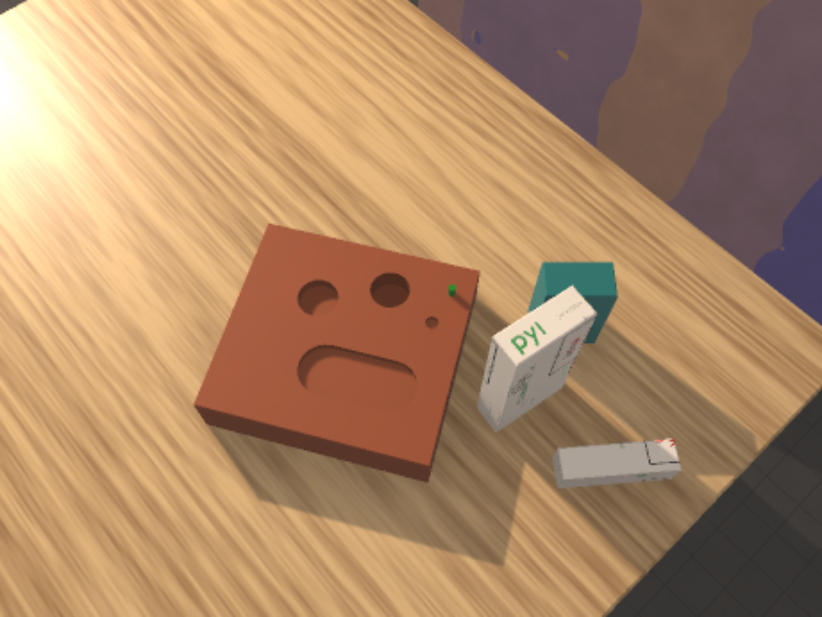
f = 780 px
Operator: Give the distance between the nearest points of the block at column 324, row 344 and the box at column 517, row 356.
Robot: approximately 19 mm
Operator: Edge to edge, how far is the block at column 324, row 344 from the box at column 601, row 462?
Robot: approximately 75 mm
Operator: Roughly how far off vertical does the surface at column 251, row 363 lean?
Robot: approximately 90°
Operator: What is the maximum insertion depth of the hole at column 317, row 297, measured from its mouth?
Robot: approximately 8 mm
